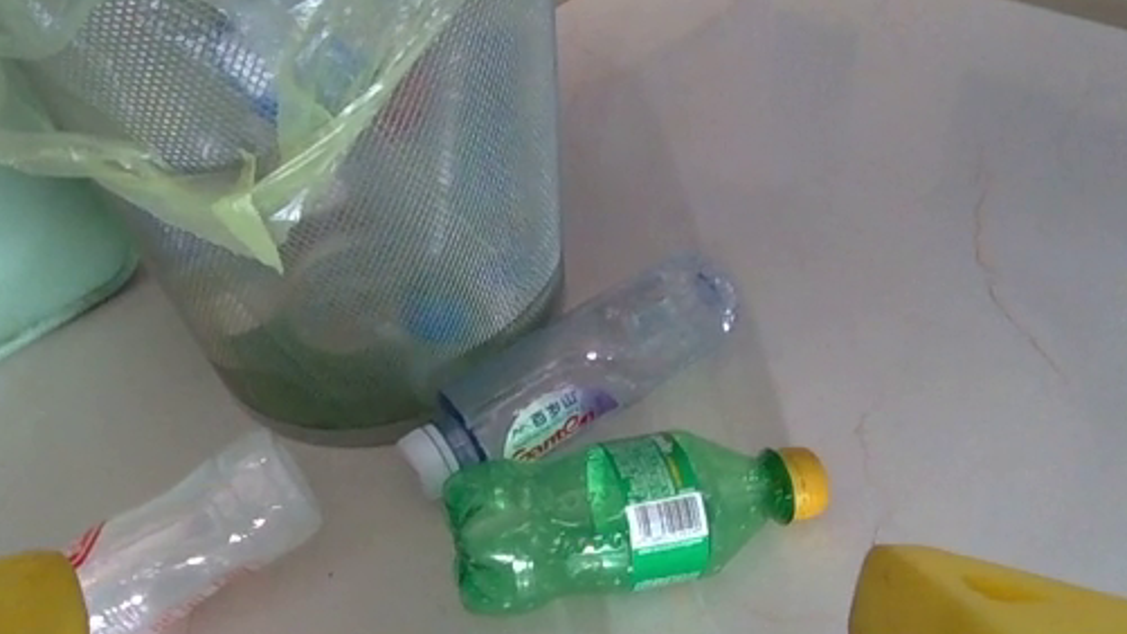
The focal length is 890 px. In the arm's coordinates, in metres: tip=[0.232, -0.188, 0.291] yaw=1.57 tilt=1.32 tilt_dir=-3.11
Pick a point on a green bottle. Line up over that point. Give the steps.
Green bottle: pixel (637, 513)
Spot straight below the gripper: below the image
Offset right in the image ≈ 0.035 m
Offset up in the image ≈ 0.152 m
Image right, in the arm's axes = (cos(yaw), sin(yaw)) = (cos(1.57), sin(1.57)) = (0.001, 1.000)
Image up, in the arm's axes = (-sin(yaw), cos(yaw)) = (-1.000, 0.001)
Move = offset right × image right + offset up × image up = 0.035 × (0.001, 1.000) + 0.152 × (-1.000, 0.001) = (-0.152, 0.035) m
Target = tip + move = (0.232, -0.188) + (-0.152, 0.035) = (0.080, -0.153) m
Distance to move = √((-0.152)² + 0.035²) = 0.156 m
Lined up before moving (within 0.02 m)? 0.156 ≥ 0.02, so no
